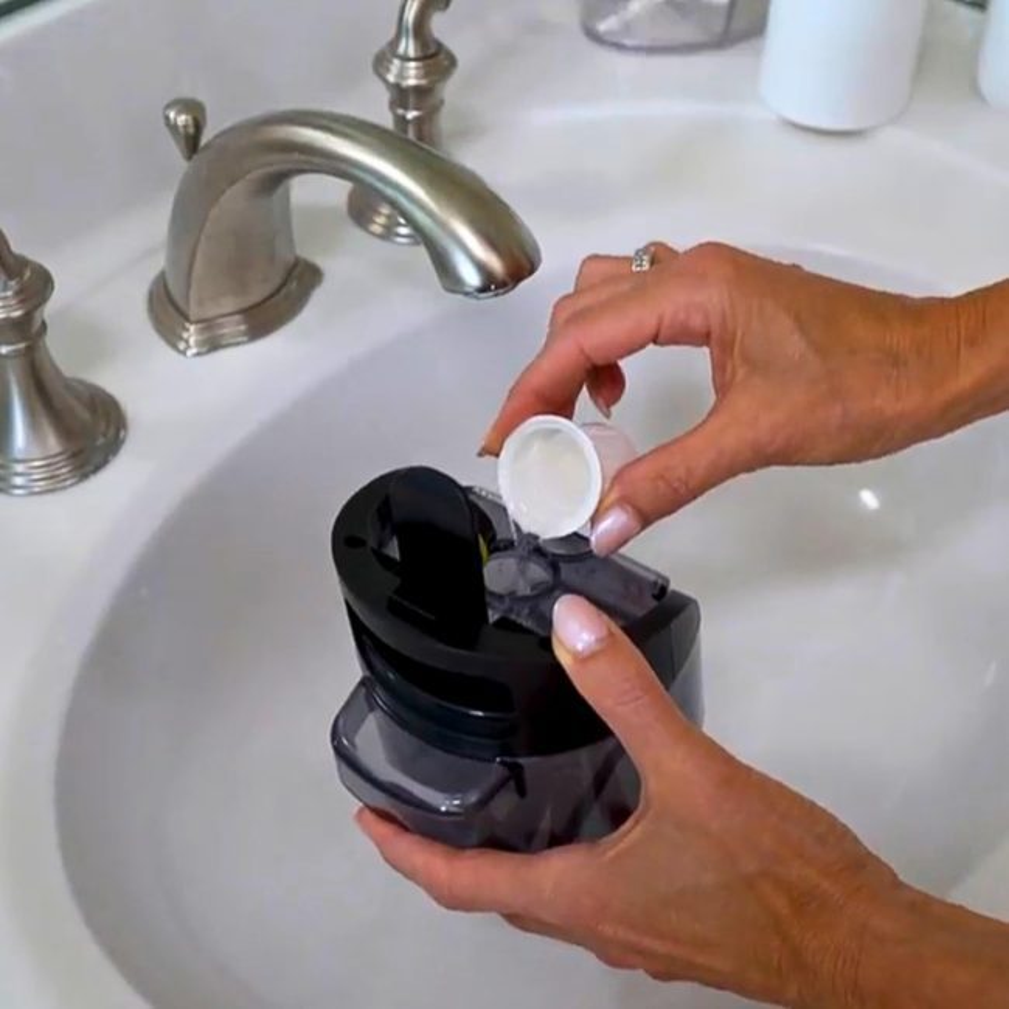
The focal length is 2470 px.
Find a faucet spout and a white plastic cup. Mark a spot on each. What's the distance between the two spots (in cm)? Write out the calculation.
Faucet spout: at (258, 232), depth ≈ 94.0 cm
White plastic cup: at (559, 472), depth ≈ 82.1 cm
Gap in the image plane ≈ 14.6 cm
Depth gap = 94.0 - 82.1 = 11.9 cm
Total distance = √(gap in the image plane² + depth gap²) = √(14.6² + 11.9²) = 18.8 cm
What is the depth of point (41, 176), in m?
0.947
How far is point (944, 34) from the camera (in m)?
1.114
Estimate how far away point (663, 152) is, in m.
1.059
